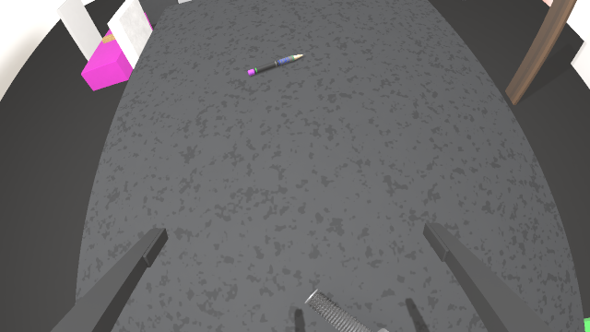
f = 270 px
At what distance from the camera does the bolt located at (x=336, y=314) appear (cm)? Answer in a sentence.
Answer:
The distance from the camera to the bolt located at (x=336, y=314) is 23.0 centimetres.
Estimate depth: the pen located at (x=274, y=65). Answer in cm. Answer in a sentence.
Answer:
Along the camera's viewing axis, the pen located at (x=274, y=65) is 43.3 centimetres out.
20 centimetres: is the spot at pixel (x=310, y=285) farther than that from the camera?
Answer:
Yes
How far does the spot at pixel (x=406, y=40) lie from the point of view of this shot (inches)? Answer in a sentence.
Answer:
The estimated depth of the spot at pixel (x=406, y=40) from the camera is 18.3 inches.
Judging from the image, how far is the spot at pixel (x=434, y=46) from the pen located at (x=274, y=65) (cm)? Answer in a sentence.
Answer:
The spot at pixel (x=434, y=46) and the pen located at (x=274, y=65) sit about 31.4 centimetres from each other.
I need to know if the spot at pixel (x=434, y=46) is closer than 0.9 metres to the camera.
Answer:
Yes
